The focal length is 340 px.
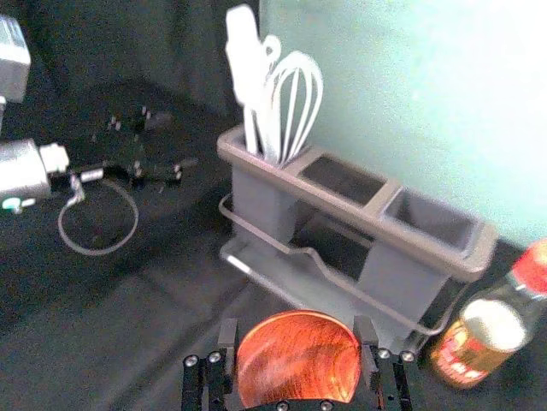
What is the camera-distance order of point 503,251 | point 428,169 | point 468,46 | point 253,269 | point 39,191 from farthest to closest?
point 428,169
point 468,46
point 503,251
point 253,269
point 39,191

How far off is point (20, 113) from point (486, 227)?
31.03 inches

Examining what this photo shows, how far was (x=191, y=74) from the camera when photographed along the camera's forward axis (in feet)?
2.872

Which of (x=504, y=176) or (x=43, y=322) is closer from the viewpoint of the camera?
(x=43, y=322)

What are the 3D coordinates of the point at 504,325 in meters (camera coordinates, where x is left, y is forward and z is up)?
(-0.171, 0.246, -0.088)

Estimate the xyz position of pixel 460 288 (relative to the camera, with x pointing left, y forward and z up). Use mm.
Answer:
(-226, 404, -100)

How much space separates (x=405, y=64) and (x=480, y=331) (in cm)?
61.1

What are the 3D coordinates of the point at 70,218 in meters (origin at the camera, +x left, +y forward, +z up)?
(0.268, 0.443, -0.017)

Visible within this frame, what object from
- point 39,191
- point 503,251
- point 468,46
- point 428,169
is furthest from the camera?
point 428,169

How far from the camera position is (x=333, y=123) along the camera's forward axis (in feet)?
2.921

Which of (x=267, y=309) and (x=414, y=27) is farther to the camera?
(x=414, y=27)

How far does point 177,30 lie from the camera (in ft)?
2.594

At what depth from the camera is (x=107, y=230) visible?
0.433m

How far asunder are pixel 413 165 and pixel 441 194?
98 mm

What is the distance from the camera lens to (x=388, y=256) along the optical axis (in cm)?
26.2

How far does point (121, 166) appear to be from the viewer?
357mm

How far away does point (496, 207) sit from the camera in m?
0.750

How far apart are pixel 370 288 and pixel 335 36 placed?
26.05 inches

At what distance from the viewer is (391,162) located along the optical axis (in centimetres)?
84.8

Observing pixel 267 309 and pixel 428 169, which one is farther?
pixel 428 169

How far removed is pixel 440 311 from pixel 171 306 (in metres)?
0.300

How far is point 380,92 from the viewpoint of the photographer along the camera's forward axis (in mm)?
772

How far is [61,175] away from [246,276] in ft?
0.724
